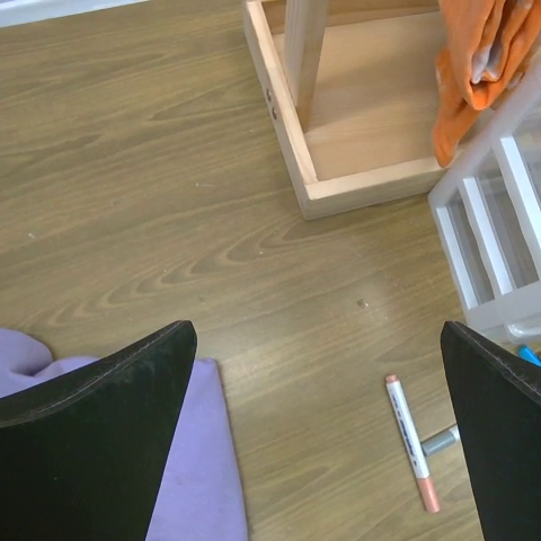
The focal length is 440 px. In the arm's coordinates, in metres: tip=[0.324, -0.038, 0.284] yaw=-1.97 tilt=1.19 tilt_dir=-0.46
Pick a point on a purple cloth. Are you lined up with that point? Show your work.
Purple cloth: at (201, 506)
Where the gripper would land if it went straight down: (289, 385)
Offset right in the picture ≈ -0.066 m
Offset up in the picture ≈ -0.093 m
Picture right, in the arm's axes = (cos(yaw), sin(yaw)) = (cos(-1.97), sin(-1.97)) = (-0.389, -0.921)
Picture up, in the arm's axes = (-sin(yaw), cos(yaw)) = (0.921, -0.389)
Move = offset right × picture right + offset up × picture up = -0.066 × (-0.389, -0.921) + (-0.093) × (0.921, -0.389) = (-0.060, 0.097) m
Target = tip + move = (0.324, -0.038) + (-0.060, 0.097) = (0.264, 0.059) m
Length of the move = √((-0.060)² + 0.097²) = 0.114 m
Lined up (within 0.02 m)? 0.114 ≥ 0.02, so no
